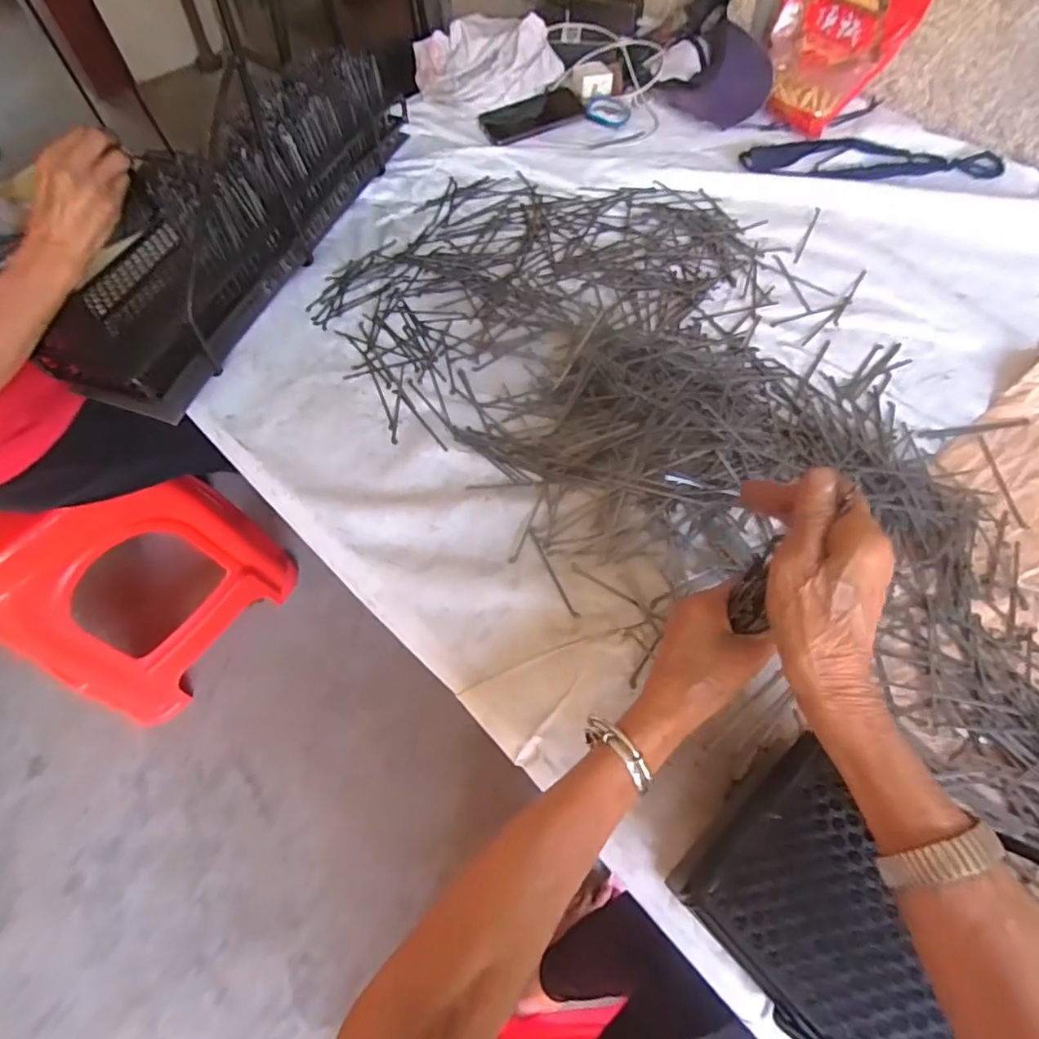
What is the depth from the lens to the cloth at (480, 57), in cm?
93.6
